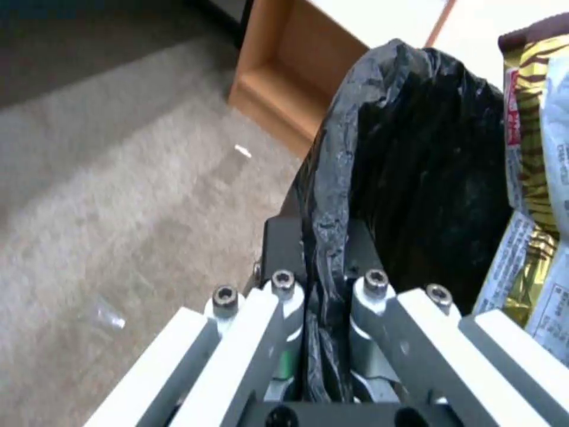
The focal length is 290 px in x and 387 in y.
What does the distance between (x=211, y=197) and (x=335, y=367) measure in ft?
1.677

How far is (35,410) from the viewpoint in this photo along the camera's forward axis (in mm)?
296

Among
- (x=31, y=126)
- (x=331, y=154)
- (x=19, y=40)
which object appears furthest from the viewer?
(x=19, y=40)

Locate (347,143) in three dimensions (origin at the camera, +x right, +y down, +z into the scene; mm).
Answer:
(27, -22, 124)

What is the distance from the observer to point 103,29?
74.1 cm

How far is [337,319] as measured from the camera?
0.099 m

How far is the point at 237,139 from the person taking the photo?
0.726 m

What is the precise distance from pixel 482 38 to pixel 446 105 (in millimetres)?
972

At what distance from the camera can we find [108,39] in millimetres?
727

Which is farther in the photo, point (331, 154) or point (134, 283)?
point (134, 283)

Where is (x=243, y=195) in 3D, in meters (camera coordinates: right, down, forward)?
(-0.088, -0.028, 0.619)

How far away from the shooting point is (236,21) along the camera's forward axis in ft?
3.575

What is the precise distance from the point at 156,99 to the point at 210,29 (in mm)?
470

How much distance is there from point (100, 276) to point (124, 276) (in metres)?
0.030

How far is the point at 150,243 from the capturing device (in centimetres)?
46.0

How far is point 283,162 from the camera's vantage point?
2.486ft

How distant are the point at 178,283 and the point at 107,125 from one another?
0.990 feet

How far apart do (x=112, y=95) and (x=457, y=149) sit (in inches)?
26.17

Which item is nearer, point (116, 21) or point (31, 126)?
point (31, 126)

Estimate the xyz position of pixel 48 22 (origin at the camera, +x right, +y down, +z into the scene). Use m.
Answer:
(-0.544, -0.329, 0.658)

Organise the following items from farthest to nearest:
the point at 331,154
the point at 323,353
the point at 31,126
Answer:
1. the point at 31,126
2. the point at 331,154
3. the point at 323,353

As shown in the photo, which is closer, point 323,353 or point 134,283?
point 323,353

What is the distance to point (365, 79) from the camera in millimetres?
141
